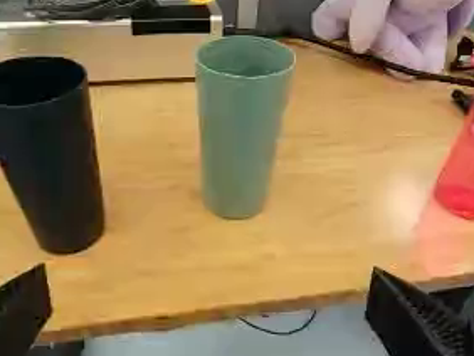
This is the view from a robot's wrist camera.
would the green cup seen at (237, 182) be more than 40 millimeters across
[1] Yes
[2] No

1

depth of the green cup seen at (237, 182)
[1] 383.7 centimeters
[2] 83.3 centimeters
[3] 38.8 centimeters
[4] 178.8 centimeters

3

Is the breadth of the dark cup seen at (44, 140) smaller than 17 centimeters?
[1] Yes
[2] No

1

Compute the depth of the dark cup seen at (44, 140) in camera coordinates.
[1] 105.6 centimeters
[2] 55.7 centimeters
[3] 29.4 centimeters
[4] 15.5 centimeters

3

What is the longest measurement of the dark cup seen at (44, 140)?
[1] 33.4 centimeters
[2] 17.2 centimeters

2

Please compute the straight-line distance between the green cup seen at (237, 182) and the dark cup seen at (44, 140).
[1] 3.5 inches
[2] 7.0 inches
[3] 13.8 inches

2

